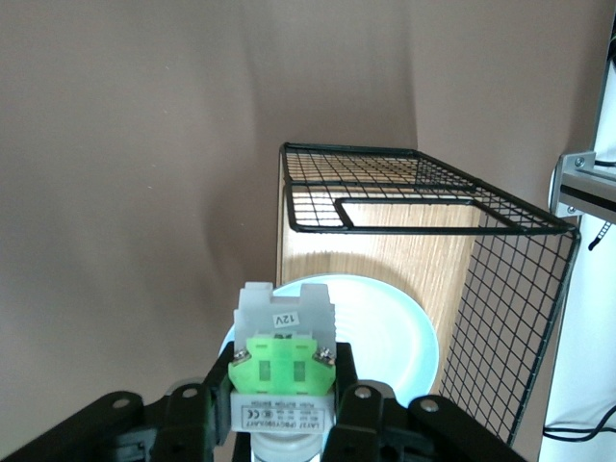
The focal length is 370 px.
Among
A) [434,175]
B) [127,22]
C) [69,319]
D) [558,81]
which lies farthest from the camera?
[69,319]

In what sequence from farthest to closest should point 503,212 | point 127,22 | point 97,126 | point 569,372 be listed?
1. point 569,372
2. point 97,126
3. point 127,22
4. point 503,212

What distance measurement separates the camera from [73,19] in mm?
353

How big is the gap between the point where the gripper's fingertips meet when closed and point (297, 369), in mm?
38

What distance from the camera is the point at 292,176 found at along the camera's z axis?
0.980 ft

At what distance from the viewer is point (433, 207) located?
0.287 metres

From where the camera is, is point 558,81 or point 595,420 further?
point 595,420

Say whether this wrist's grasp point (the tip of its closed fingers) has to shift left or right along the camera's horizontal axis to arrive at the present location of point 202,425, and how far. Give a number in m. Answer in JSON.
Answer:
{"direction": "left", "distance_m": 0.017}

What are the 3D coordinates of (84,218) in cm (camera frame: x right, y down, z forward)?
(-25.9, -1.9, 42.3)

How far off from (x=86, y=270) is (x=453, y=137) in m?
0.464

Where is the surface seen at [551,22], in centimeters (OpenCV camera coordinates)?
(25.5, -22.6, 39.4)

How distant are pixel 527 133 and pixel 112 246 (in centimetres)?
50.8

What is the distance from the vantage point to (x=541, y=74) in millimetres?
412

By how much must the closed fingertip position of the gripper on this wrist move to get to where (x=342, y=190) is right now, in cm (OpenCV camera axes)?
(3.3, -9.5, 11.0)

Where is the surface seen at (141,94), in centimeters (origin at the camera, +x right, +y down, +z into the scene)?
(-17.4, -14.5, 38.2)

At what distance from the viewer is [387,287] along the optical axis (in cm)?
28.8

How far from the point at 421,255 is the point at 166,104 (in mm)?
297

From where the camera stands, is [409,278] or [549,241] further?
[549,241]

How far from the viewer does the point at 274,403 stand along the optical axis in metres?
0.131

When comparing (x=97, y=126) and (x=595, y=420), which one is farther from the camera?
(x=595, y=420)

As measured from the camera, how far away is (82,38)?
1.180ft

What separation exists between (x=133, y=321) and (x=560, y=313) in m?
0.600

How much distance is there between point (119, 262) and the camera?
0.447 meters

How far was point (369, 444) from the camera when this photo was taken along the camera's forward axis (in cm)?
8.6

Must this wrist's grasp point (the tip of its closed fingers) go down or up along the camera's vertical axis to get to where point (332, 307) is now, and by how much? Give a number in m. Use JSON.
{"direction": "up", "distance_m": 0.035}

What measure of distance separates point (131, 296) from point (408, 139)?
387mm

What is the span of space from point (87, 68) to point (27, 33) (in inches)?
2.20
